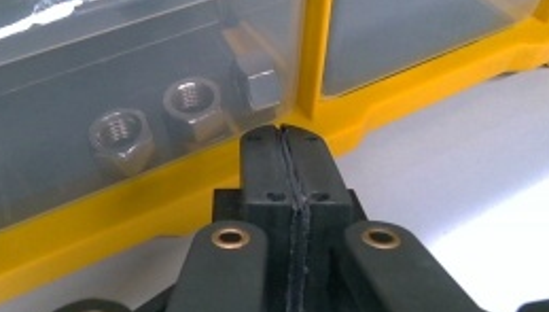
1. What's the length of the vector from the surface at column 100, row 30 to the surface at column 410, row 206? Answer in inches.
5.1
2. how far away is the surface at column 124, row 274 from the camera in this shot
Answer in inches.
6.2
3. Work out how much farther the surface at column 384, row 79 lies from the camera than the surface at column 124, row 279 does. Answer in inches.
1.1
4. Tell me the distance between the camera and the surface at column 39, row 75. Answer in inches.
4.1
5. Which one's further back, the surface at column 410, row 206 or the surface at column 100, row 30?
surface at column 410, row 206
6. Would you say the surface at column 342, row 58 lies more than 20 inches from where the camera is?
No
